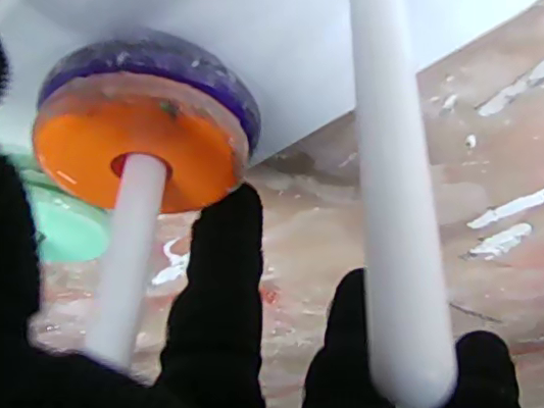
| Euclidean distance pixel x=489, y=209 to pixel x=26, y=69 (centimetres) | 17.7 |
| distant one of pixel x=335, y=94, pixel x=489, y=209 | pixel x=489, y=209 |
| direct distance pixel x=335, y=94–pixel x=356, y=231 (centimetres) | 10.1 |
| pixel x=134, y=22 camera depth (centimetres) | 13.1 |
